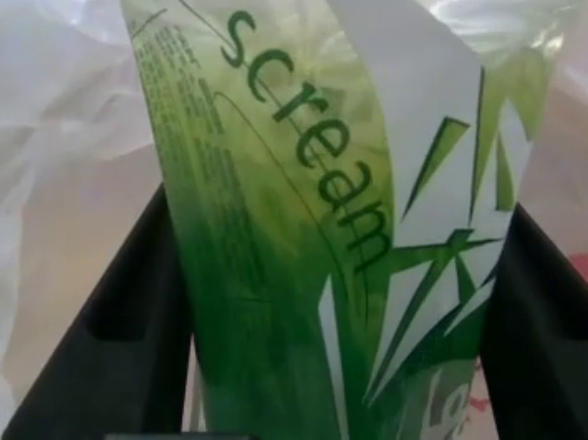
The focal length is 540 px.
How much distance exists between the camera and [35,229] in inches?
7.44

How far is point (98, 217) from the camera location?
0.696 ft

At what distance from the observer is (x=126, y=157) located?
213 mm

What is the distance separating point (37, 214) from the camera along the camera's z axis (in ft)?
0.62

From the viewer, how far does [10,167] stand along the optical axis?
0.572ft

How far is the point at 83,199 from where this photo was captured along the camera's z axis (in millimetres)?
206

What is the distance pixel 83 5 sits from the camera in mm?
165

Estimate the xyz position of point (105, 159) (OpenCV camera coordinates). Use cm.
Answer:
(-7.3, -2.3, 20.7)

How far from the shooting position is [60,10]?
0.533 feet

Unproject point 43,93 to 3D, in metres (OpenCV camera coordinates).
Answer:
(-0.081, -0.041, 0.173)

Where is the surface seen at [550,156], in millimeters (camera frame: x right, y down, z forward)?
(107, -27, 225)

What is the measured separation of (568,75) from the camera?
0.18 meters
